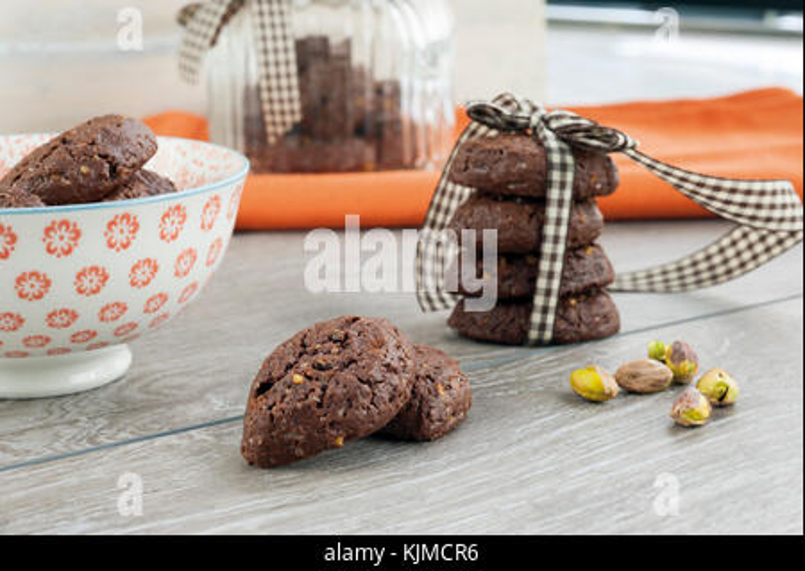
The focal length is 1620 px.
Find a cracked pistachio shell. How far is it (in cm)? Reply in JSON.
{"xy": [644, 376], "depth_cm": 50.1}
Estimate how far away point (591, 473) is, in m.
0.455
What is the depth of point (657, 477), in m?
0.453
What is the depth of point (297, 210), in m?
0.697
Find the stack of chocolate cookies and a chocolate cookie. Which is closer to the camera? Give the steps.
Stack of chocolate cookies: pixel (523, 240), depth ≈ 52.9 cm
Chocolate cookie: pixel (326, 389), depth ≈ 44.6 cm
Comparison: 44.6 < 52.9
Closer to the camera: chocolate cookie
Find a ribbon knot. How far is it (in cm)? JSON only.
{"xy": [551, 122], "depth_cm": 53.5}
